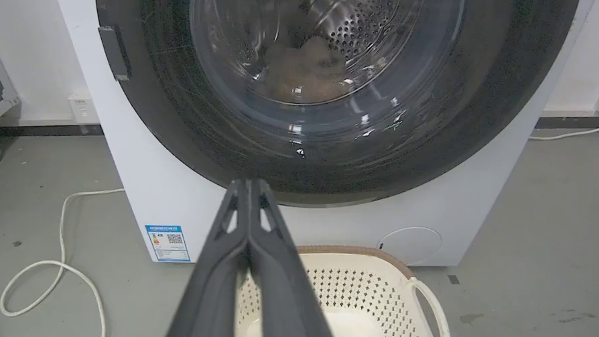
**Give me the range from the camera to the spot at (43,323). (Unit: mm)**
approx. 562 mm

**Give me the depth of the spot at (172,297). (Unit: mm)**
approx. 623 mm

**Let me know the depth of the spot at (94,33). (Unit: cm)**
approx. 36.6 cm

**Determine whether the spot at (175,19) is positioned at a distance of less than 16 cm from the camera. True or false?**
false

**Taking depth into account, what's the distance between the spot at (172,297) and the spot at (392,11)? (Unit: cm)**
approx. 61.5 cm

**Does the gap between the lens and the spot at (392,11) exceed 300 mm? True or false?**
true

